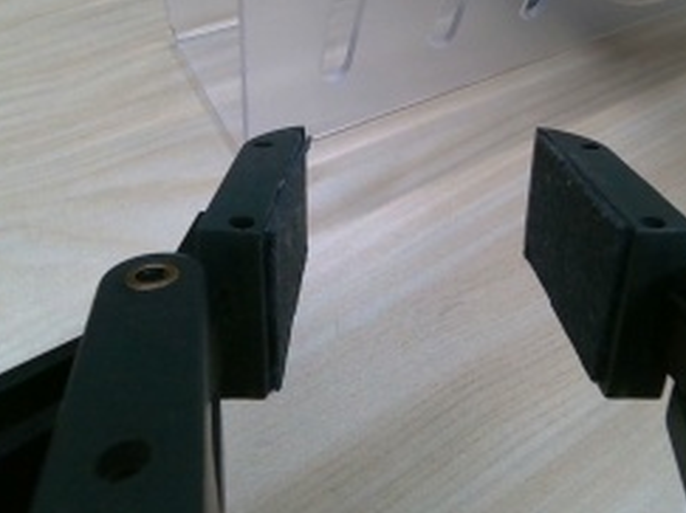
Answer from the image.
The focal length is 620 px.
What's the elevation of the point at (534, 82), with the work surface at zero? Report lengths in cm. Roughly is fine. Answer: It's 0 centimeters up.
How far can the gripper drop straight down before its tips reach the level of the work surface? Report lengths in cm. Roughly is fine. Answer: I'd estimate 7 centimeters.
